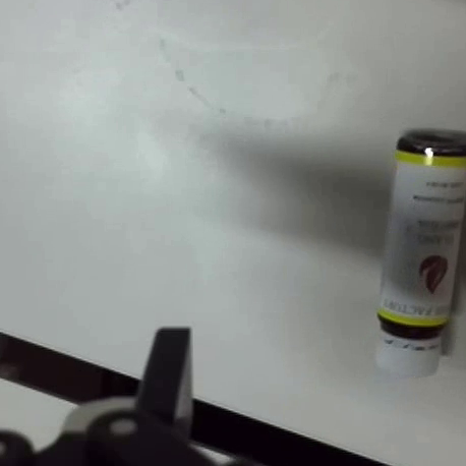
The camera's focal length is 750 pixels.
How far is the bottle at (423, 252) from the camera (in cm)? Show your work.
Actual size ≈ 2.5 cm
Edge pixels: (384, 248), (461, 257)
Size in pixels = √((461 − 384)² + (257 − 248)²) = 78 px
Depth = focal length × actual size / size in pixels = 750 × 2.5 / 78 = 24.0 cm
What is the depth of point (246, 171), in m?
0.262
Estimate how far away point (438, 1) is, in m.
0.238
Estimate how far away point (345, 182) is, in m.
0.258
